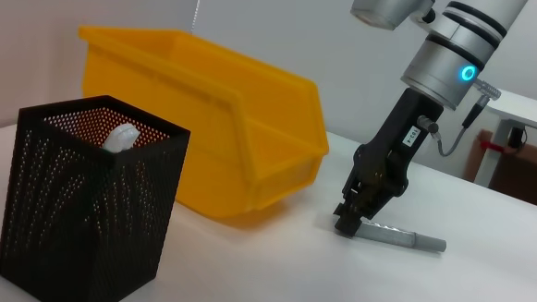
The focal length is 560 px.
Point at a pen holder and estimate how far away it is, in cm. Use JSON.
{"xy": [87, 233], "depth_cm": 31.5}
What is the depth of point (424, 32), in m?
0.815
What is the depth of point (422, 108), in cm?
49.5
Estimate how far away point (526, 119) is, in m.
1.841
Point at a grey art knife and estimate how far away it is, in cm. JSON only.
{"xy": [408, 237], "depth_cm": 54.5}
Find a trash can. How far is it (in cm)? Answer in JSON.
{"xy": [213, 122], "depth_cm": 46.6}
